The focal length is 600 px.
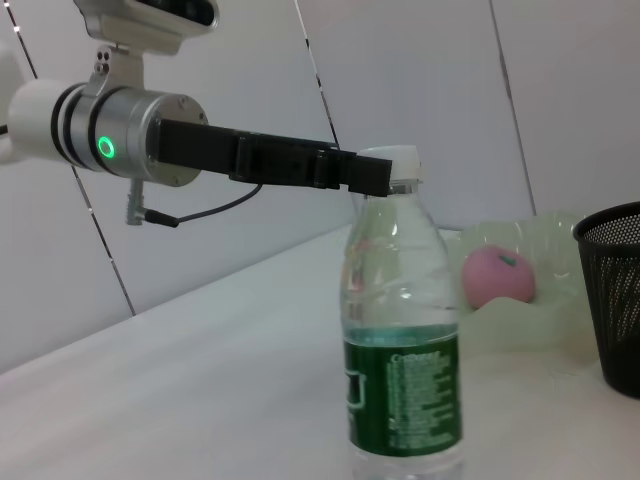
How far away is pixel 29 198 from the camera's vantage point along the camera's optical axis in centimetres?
83.9

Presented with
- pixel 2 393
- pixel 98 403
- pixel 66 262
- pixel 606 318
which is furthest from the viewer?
pixel 66 262

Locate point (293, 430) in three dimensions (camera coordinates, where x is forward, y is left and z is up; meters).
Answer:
(0.460, 0.025, -0.143)

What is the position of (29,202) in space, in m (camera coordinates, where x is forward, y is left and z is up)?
(0.840, 0.408, 0.054)

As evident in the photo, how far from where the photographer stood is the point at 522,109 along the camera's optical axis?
25.62 inches

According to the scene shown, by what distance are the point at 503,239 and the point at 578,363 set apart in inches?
7.20

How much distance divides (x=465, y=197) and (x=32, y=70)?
59.9 centimetres

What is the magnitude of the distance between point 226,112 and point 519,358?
0.633 metres

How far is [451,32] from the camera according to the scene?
0.696m

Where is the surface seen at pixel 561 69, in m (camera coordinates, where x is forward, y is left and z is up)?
(0.589, -0.226, 0.166)

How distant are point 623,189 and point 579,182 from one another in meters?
0.049

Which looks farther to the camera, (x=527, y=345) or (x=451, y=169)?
(x=451, y=169)

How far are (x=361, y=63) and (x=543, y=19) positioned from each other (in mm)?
335

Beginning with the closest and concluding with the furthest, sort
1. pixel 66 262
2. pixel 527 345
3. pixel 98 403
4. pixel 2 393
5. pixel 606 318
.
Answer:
pixel 606 318 → pixel 527 345 → pixel 98 403 → pixel 2 393 → pixel 66 262

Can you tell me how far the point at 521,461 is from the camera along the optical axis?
35.4 cm

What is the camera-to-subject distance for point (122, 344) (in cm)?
78.4

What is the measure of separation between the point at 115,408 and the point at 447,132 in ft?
1.644

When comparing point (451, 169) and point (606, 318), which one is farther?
point (451, 169)

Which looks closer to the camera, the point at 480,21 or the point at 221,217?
the point at 480,21

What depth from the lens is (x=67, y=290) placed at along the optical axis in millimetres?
877

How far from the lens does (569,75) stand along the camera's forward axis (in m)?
0.584

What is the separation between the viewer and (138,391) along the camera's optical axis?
0.620 m

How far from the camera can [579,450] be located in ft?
1.141
